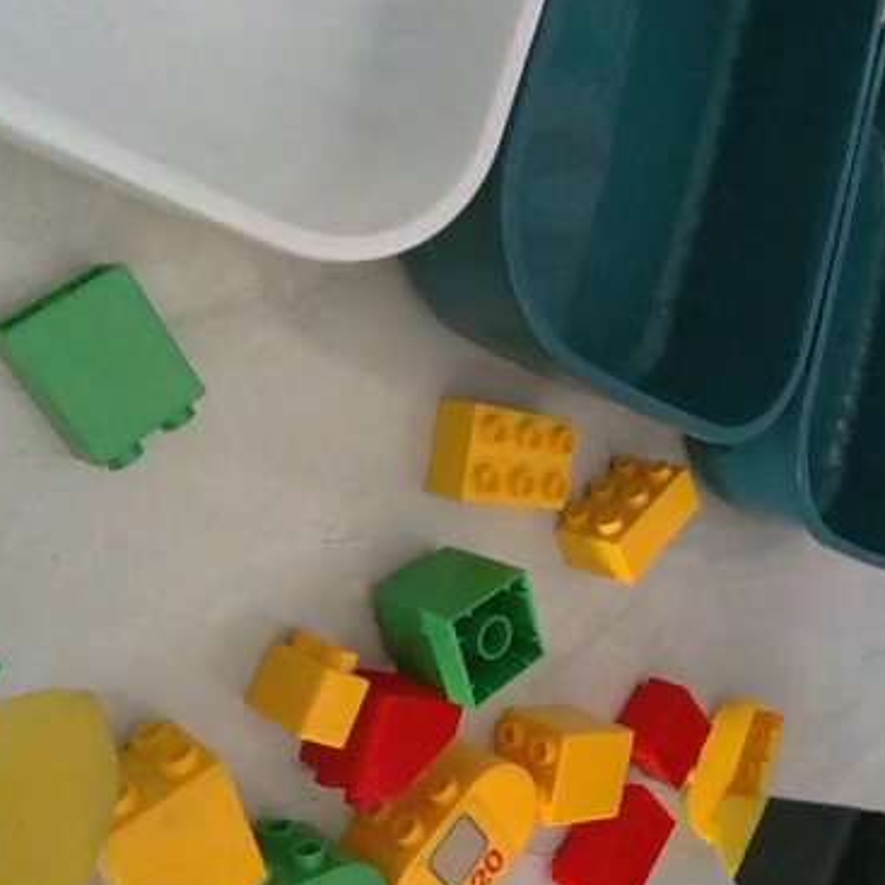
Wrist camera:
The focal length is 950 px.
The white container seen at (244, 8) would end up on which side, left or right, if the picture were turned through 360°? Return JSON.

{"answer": "left"}

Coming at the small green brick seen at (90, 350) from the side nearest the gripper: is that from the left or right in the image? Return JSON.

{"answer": "right"}

